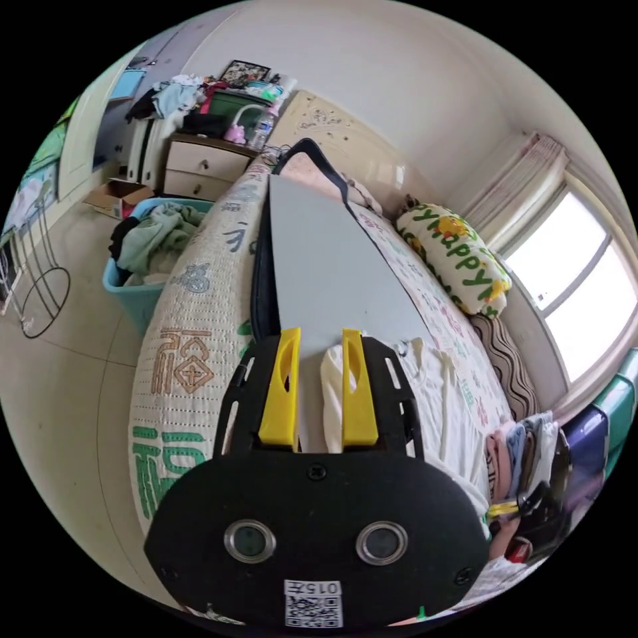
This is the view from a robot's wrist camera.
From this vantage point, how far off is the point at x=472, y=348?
approx. 78.9 centimeters
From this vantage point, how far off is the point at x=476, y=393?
approx. 51.8 centimeters
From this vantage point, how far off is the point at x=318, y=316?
approx. 29.2 centimeters
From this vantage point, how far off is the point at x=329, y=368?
approx. 23.4 centimeters
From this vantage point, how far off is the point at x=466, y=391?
approx. 47.3 centimeters
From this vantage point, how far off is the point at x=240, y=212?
approx. 39.5 centimeters
